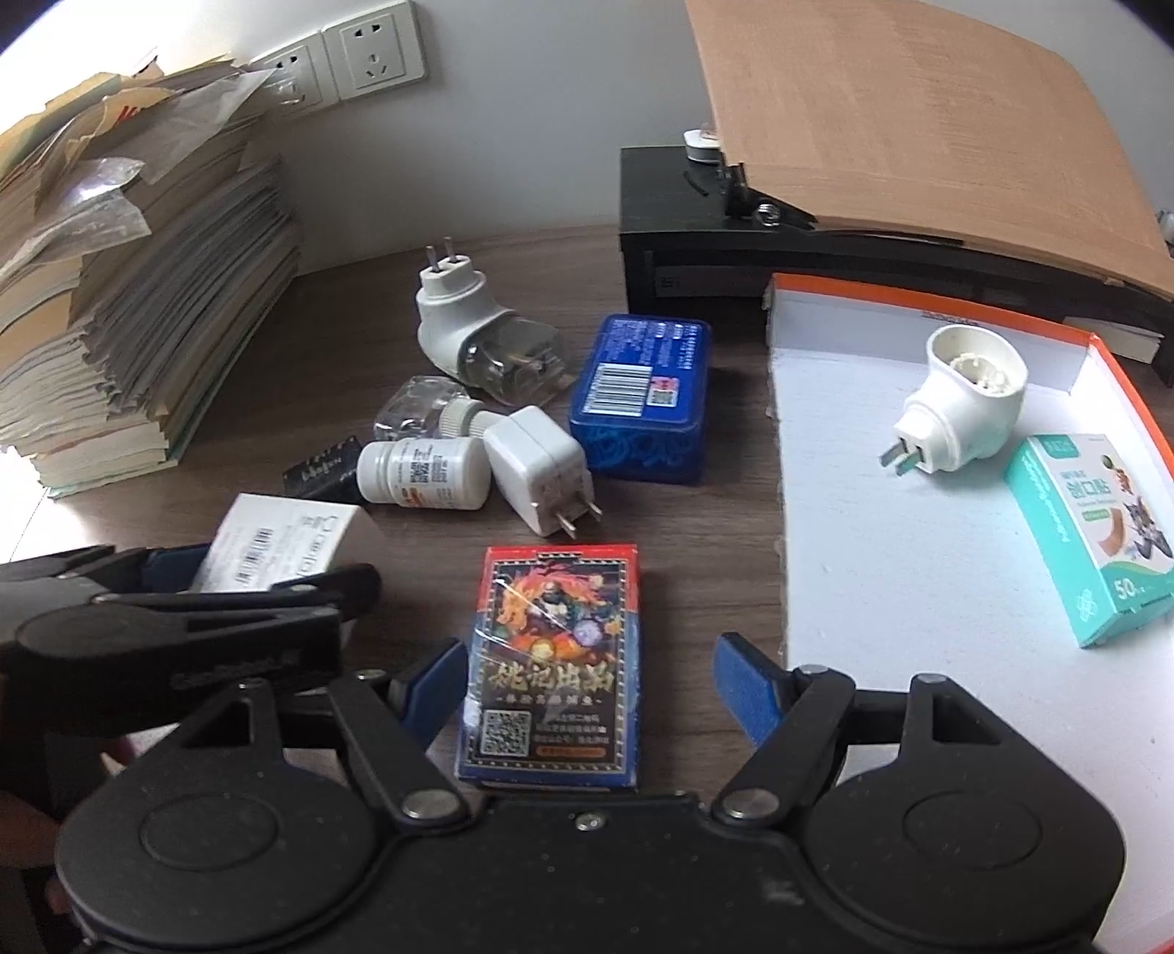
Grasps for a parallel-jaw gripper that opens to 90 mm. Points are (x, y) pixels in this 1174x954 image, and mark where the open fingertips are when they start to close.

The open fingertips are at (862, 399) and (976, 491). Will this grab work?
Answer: No

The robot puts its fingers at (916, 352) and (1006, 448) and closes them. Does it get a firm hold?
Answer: Yes

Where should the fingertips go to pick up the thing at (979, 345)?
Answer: [[895, 370], [981, 471]]

